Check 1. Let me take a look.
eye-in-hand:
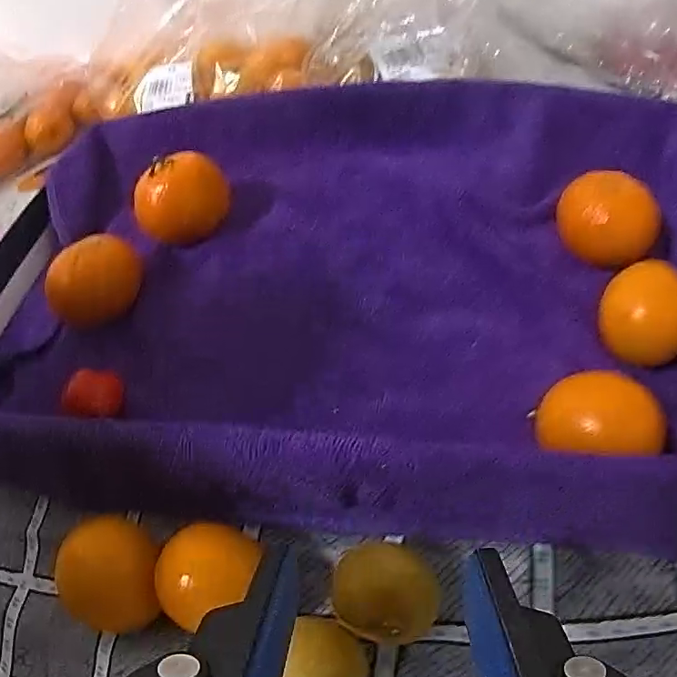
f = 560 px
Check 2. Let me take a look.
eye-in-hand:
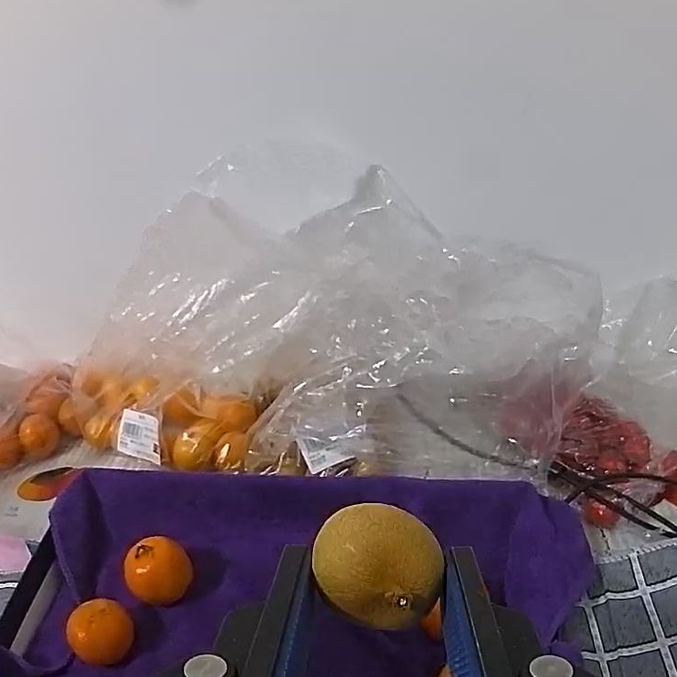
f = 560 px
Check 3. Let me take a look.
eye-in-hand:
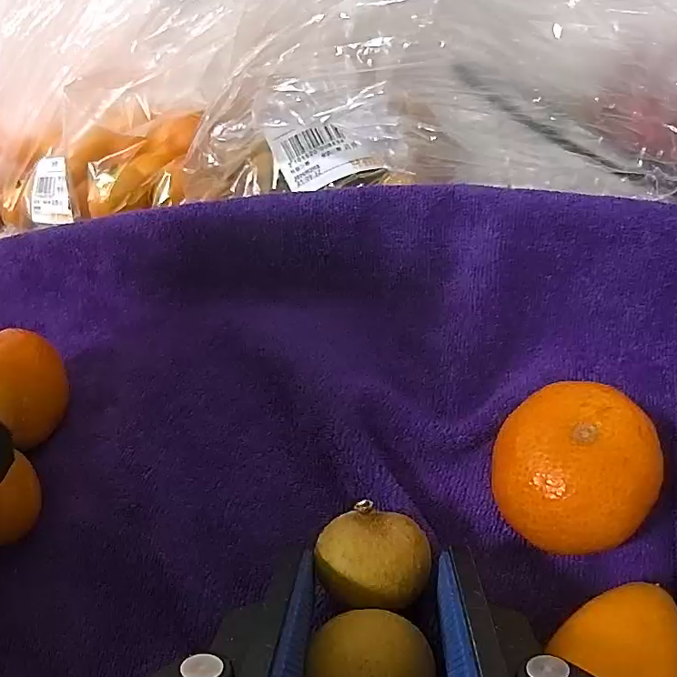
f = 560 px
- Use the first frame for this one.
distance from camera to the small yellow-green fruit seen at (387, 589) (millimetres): 130
